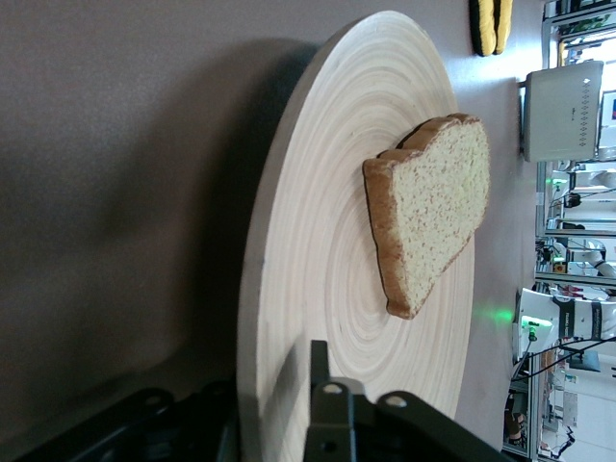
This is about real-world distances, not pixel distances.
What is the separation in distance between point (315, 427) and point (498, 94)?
2.597 ft

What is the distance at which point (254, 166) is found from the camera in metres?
0.17

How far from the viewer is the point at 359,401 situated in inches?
4.66

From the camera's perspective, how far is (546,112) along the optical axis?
100.3 centimetres

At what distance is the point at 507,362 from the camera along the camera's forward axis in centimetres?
104.1

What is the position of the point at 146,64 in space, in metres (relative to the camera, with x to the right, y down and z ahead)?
(-0.055, -0.057, 0.124)

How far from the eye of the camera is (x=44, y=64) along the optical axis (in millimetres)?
100

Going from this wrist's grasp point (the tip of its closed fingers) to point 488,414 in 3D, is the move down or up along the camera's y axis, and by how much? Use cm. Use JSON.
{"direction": "down", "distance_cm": 31.4}

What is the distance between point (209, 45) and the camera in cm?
14.5

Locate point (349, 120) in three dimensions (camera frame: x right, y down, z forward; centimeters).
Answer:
(1.9, -5.7, 18.5)

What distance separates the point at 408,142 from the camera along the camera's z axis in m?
0.24

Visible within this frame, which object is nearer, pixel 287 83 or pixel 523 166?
pixel 287 83

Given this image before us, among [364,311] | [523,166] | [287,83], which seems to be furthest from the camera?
[523,166]

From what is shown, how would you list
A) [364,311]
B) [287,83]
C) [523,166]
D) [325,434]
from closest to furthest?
[325,434] < [287,83] < [364,311] < [523,166]

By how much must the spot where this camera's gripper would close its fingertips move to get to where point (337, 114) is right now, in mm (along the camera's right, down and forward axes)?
(22, -116, 2)

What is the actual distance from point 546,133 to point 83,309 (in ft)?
3.93

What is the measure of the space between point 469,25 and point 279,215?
1.721ft

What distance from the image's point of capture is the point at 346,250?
0.695 feet

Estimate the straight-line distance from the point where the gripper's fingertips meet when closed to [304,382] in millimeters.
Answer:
10

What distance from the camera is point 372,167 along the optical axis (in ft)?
0.70

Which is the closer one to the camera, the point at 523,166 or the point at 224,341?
the point at 224,341

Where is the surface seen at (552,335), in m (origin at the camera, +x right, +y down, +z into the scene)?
(0.729, 0.302, 1.114)

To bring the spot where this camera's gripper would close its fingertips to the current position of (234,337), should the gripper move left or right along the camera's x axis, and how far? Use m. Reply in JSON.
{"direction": "left", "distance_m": 0.023}

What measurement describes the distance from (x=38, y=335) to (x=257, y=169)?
0.10 metres

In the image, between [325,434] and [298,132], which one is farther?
[298,132]

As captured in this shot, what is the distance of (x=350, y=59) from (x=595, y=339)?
4.033 ft

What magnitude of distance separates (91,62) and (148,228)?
2.09 inches
